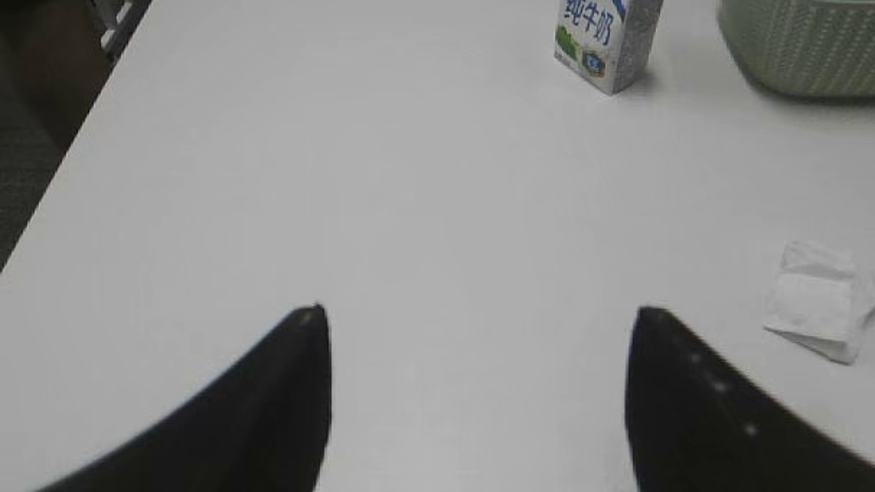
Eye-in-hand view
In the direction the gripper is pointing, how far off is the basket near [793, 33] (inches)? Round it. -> 15 in
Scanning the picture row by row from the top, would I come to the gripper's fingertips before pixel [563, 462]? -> yes
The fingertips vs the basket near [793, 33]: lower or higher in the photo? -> lower
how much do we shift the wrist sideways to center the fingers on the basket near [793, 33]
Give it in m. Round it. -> right: 0.21 m
